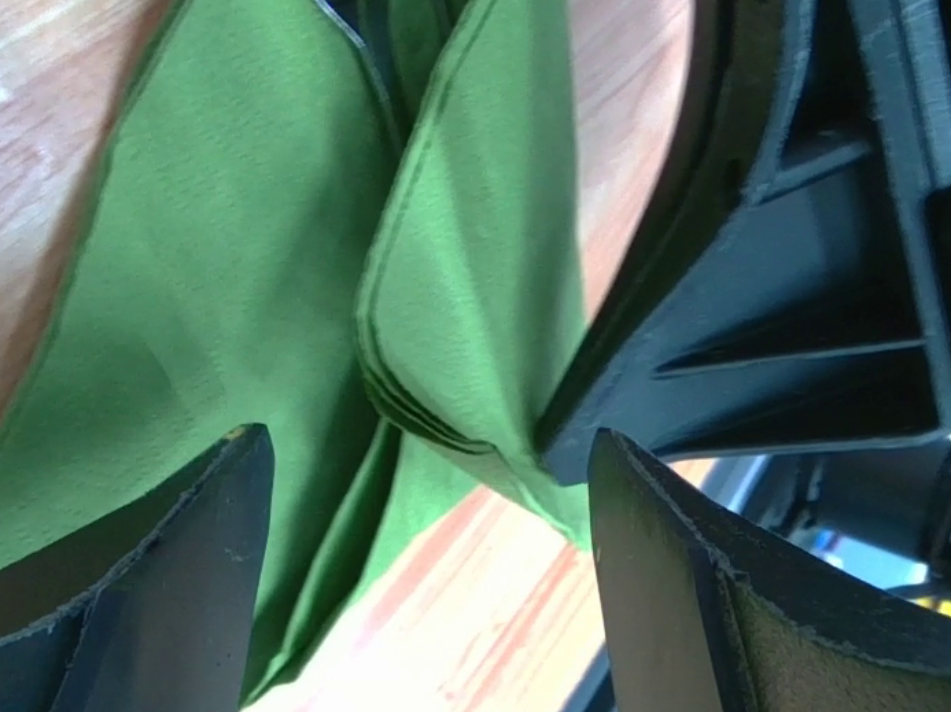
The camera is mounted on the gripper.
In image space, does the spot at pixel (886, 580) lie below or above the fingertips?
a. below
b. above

a

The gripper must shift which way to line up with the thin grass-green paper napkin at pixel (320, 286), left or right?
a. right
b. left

b

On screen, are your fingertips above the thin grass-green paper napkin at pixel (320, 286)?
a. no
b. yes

a

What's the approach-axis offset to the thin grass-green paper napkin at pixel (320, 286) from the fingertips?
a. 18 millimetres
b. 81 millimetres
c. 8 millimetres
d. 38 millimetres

d

